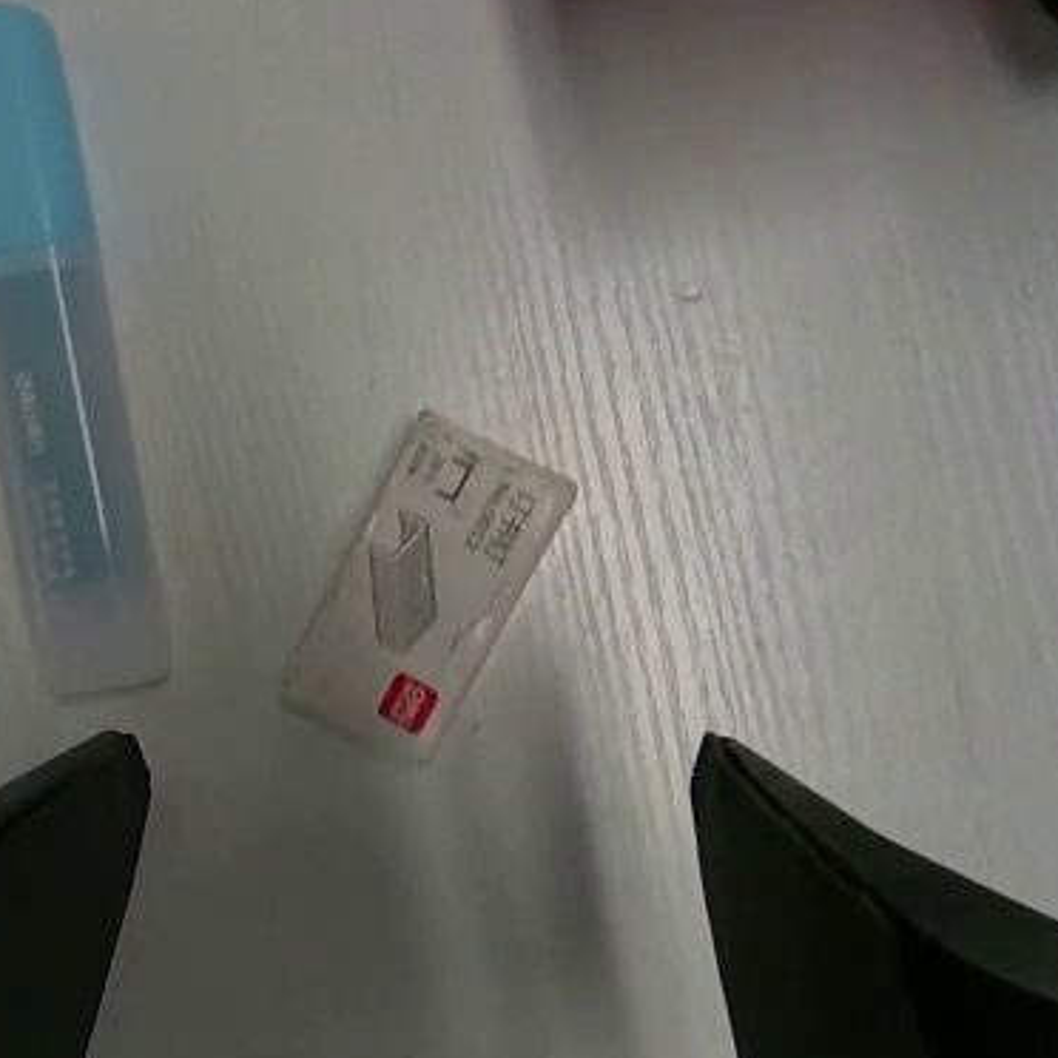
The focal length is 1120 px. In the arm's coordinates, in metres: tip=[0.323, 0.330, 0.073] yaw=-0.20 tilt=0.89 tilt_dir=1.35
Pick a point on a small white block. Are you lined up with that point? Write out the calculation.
Small white block: at (425, 587)
Where the gripper would land if lowered vertically: (420, 736)
Offset right in the picture ≈ 0.001 m
Offset up in the picture ≈ 0.026 m
Picture right, in the arm's axes = (cos(yaw), sin(yaw)) = (cos(-0.20), sin(-0.20)) = (0.980, -0.199)
Picture up, in the arm's axes = (-sin(yaw), cos(yaw)) = (0.199, 0.980)
Move = offset right × picture right + offset up × picture up = 0.001 × (0.980, -0.199) + 0.026 × (0.199, 0.980) = (0.006, 0.025) m
New position = tip + move = (0.323, 0.330) + (0.006, 0.025) = (0.329, 0.355) m
Distance to move = √(0.006² + 0.025²) = 0.026 m
Lined up (within 0.02 m)? 0.026 ≥ 0.02, so no
